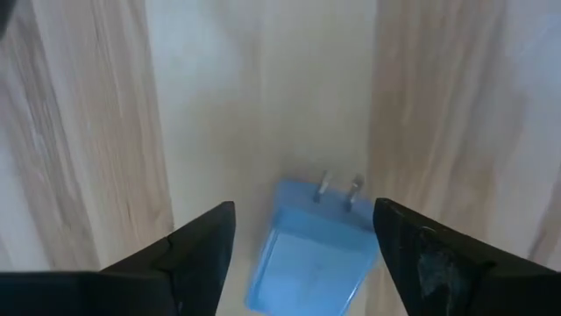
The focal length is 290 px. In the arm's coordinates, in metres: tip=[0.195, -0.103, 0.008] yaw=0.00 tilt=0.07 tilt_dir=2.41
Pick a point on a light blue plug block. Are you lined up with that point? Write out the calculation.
Light blue plug block: pixel (311, 258)
Where the gripper would land: (308, 210)
Gap right in the picture ≈ 0.001 m
Gap up in the picture ≈ -0.019 m
Picture right, in the arm's axes = (cos(yaw), sin(yaw)) = (cos(0.00), sin(0.00)) = (1.000, 0.000)
Picture up, in the arm's axes = (-sin(yaw), cos(yaw)) = (0.000, 1.000)
Move = gap right × picture right + gap up × picture up = 0.001 × (1.000, 0.000) + (-0.019) × (0.000, 1.000) = (0.001, -0.019) m
Target = tip + move = (0.195, -0.103) + (0.001, -0.019) = (0.196, -0.122) m
Length of the move = √(0.001² + (-0.019)²) = 0.019 m
Lined up (within 0.02 m)? 0.019 < 0.02, so yes
